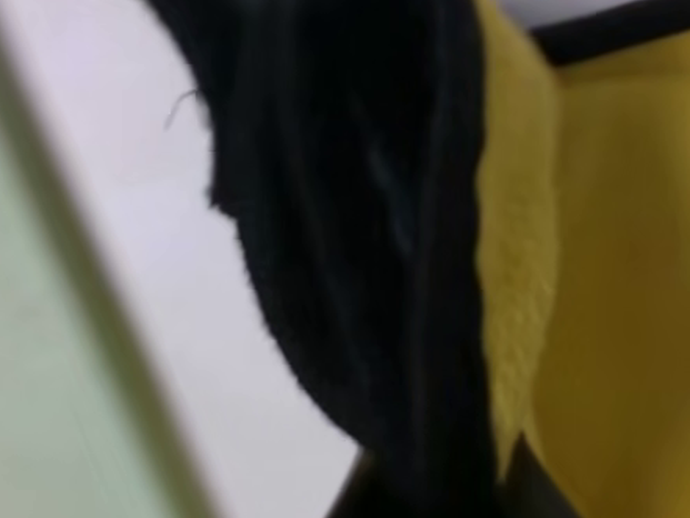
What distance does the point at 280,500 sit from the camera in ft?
0.868

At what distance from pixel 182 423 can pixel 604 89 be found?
0.141 m

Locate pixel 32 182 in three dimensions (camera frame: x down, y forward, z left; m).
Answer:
(-0.020, 0.255, 0.081)

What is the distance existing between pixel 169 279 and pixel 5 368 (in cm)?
5.0

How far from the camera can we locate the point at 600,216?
211 millimetres

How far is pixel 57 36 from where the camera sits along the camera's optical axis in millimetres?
248

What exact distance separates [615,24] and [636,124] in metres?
0.026

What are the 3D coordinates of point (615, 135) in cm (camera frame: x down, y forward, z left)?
(-2.8, 21.1, -6.1)

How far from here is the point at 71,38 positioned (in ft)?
0.814

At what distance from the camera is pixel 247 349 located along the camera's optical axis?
258 mm

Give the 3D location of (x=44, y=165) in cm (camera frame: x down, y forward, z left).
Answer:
(-2.4, 25.4, 7.8)

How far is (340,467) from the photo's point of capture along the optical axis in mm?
262

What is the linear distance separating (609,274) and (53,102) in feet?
0.481

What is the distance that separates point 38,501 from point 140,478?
0.092ft

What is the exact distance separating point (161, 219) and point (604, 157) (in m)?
0.115

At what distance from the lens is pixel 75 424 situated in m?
0.262

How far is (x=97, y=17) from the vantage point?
0.810 feet

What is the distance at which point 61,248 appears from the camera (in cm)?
25.6
